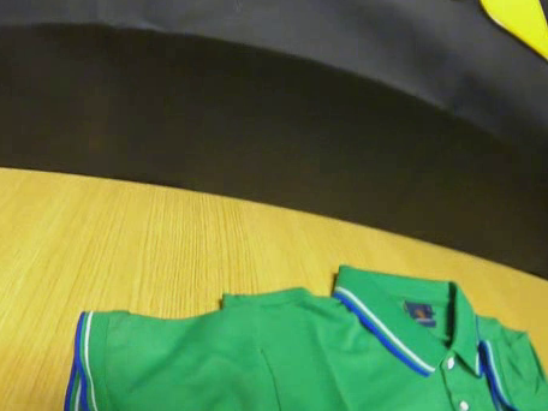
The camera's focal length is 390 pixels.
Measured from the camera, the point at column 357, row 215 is 41.7 centimetres away.
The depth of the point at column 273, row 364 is 18.7 centimetres.
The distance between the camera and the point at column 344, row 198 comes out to 40.4 centimetres.
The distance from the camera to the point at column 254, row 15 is 29.8 centimetres.
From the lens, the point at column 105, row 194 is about 31.5 centimetres away.
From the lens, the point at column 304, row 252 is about 32.1 centimetres away.
